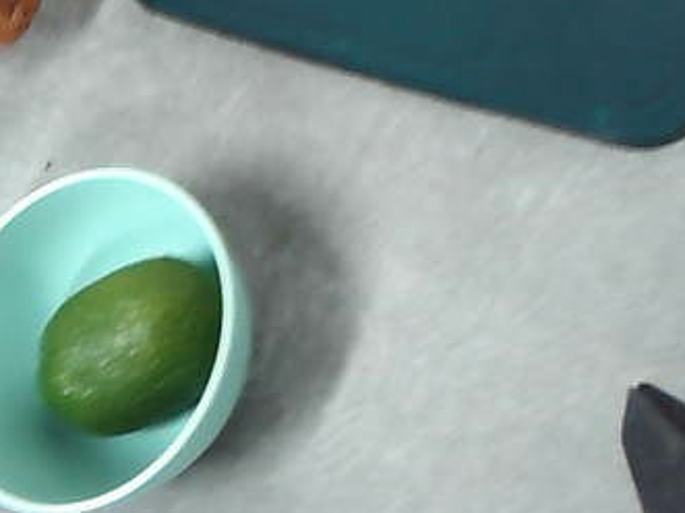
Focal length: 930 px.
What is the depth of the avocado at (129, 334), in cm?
33.3
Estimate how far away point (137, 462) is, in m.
0.34
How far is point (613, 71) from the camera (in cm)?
33.2
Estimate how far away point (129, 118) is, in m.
0.42
